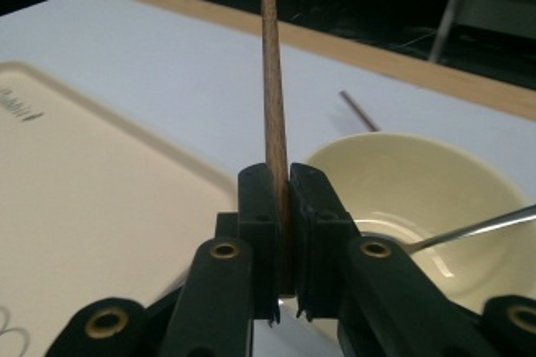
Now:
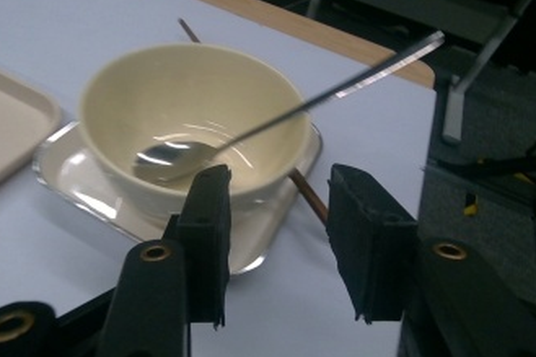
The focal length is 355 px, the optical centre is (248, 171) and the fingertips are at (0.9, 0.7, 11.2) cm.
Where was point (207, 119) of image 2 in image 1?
[394, 210]
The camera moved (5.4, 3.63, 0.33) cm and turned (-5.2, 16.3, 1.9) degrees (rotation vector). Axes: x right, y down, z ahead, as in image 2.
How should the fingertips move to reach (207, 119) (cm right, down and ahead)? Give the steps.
In image 1: (394, 210)
Lens distortion: small
Corrected for the turn = (394, 210) rotated by (5.2, -16.3, -1.9) degrees = (286, 173)
Disparity in x = 286 - 207 = 79 px
Pixels from centre = 286 - 248 = 38 px
Depth = (focal length * move right - pixels from centre * move ahead) / disparity = (355 * 5.4 - 38 * 0.33) / 79 = (1917 - 12.54) / 79 = 1904.46 / 79 = 24.1 cm
Right of the camera = (x - centre x) * depth / focal length = (207 - 248) * 24.1 / 355 = -2.8 cm
Down from the camera = (y - centre y) * depth / focal length = (119 - 171) * 24.1 / 355 = -3.5 cm
From the fingertips = (right, down, depth) - fingertips = (-2.8, -3.5, 24.1) - (0.9, 0.7, 11.2) = (-3.7, -4.2, 12.9) cm
Would the fingertips close on that exact spot? no
